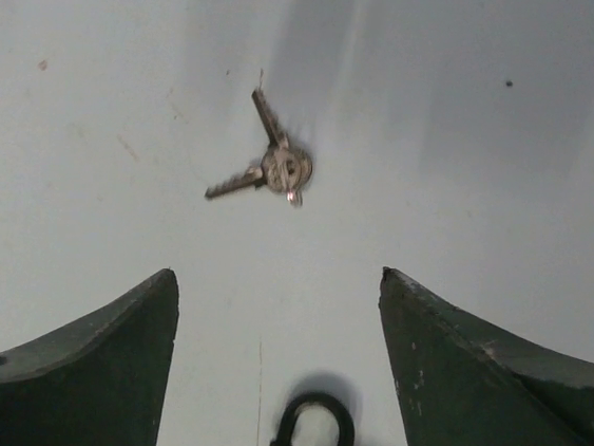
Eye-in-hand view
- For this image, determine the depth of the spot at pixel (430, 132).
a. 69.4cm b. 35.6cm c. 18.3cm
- c.
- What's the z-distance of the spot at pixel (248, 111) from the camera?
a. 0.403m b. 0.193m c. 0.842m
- b.
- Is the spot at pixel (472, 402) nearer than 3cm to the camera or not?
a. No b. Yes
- a.
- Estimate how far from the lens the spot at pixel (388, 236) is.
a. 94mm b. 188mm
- b.
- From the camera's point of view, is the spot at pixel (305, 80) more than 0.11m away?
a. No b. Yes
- b.
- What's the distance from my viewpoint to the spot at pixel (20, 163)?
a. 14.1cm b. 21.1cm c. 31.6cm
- b.
